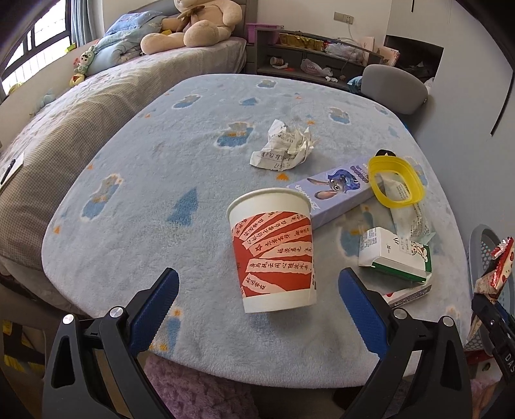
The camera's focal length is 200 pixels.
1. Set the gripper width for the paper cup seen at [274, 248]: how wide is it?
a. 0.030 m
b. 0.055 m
b. 0.055 m
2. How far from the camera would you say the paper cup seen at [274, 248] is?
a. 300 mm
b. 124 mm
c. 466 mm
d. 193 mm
b. 124 mm
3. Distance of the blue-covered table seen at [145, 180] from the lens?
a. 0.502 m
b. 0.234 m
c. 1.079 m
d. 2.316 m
b. 0.234 m
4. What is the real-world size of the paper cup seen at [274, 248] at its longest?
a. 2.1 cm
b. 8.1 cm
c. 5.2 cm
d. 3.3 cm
b. 8.1 cm
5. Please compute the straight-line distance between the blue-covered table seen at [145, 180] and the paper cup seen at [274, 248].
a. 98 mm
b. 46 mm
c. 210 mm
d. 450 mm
c. 210 mm
